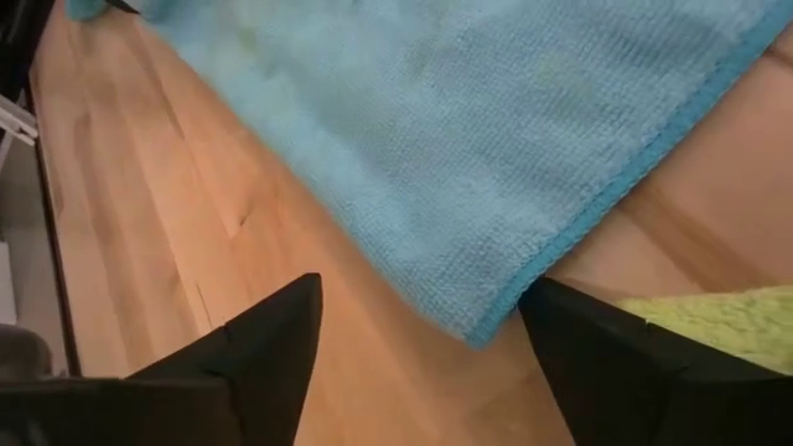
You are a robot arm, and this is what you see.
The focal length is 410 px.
Prompt: What translation, sideways and vertical only, points the jaws at the light blue microfiber towel located at (x=468, y=118)? Tell me briefly.
Response: Shift 1.2 centimetres to the right and 4.2 centimetres up.

Prompt: How far the fingers are from the cloth located at (x=739, y=322)? Tell me briefly.
Response: About 6.7 centimetres straight-line.

Prompt: how much further forward from fingertips to the light blue microfiber towel located at (x=468, y=118)
Tell me briefly.
Response: Roughly 2.7 centimetres.

